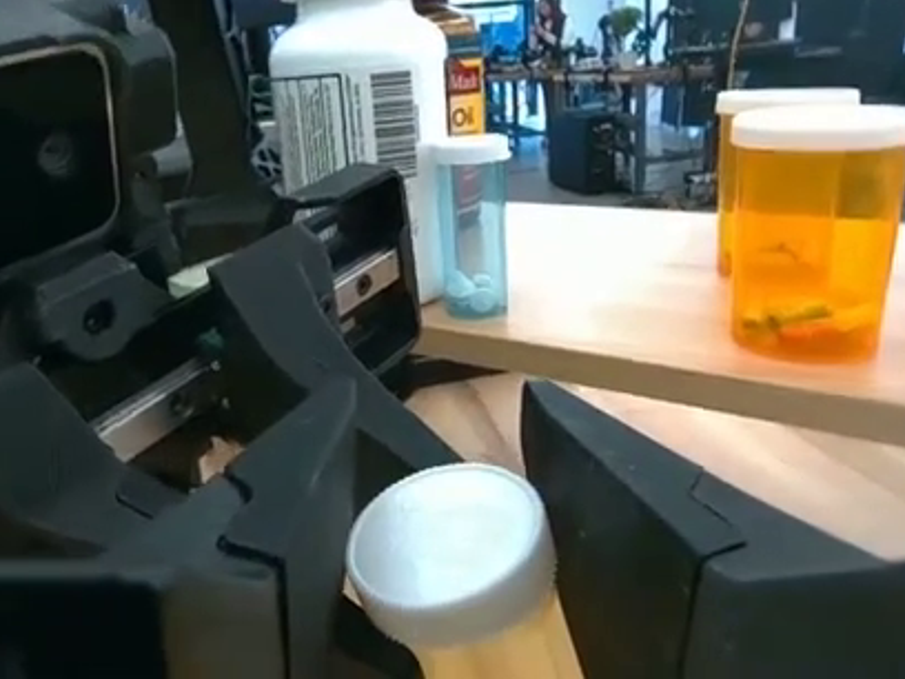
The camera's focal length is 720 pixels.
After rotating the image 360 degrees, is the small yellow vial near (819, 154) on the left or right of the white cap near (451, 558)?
right
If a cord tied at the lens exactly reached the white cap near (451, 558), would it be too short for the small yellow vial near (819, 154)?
yes
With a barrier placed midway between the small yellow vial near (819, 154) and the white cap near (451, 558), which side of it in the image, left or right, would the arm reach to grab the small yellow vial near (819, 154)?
right
